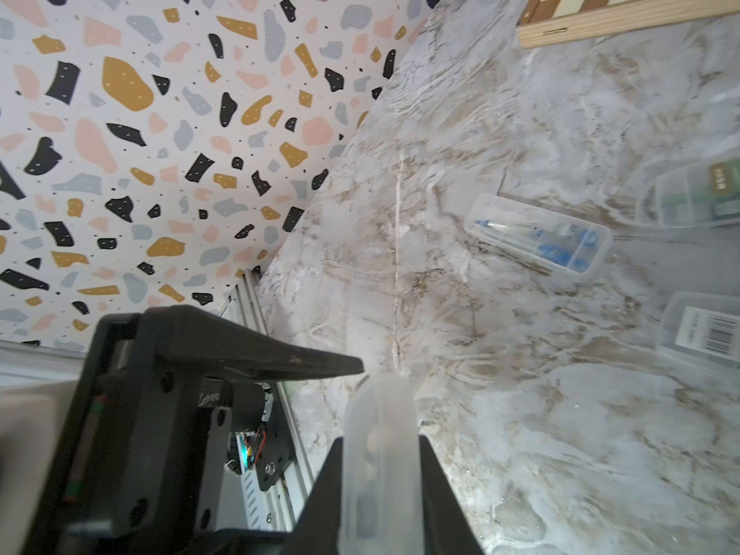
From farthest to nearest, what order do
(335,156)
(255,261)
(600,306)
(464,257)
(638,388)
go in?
(255,261) → (335,156) → (464,257) → (600,306) → (638,388)

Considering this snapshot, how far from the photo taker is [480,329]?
0.944 feet

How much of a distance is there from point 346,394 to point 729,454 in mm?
314

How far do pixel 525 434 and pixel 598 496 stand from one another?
0.052 meters

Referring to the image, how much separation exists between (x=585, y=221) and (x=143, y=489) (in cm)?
29.8

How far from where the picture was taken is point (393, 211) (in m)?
0.428

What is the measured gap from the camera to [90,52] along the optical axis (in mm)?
441

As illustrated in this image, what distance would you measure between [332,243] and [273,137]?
0.244 meters

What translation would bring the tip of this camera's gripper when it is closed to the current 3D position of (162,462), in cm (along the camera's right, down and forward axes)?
(-7.9, 1.2, 1.9)

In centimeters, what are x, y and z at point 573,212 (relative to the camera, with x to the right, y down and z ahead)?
(17.9, -5.3, 26.5)

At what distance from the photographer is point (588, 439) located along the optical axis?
8.27 inches

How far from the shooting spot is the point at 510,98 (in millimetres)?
352

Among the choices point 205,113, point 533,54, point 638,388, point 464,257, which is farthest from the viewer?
point 205,113

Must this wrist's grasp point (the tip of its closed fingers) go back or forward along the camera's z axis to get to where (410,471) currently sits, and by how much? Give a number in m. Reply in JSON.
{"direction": "back", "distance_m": 0.018}

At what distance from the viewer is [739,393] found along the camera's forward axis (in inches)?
6.76

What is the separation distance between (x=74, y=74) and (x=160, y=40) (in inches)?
4.83

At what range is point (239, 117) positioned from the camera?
21.64 inches

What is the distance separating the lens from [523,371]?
252 millimetres

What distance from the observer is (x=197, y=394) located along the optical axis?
143mm

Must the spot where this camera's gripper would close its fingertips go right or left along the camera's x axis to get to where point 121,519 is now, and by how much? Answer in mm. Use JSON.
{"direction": "left", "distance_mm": 79}

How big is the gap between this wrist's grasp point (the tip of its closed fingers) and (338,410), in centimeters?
30.2

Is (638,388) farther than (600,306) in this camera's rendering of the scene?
No

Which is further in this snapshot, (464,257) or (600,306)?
(464,257)

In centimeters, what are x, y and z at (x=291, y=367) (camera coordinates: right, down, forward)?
(-3.1, 3.4, 12.6)

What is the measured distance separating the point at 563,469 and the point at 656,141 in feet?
0.809

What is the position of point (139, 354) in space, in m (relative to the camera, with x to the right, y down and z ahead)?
(-0.081, 0.025, 0.113)

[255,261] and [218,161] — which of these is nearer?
[218,161]
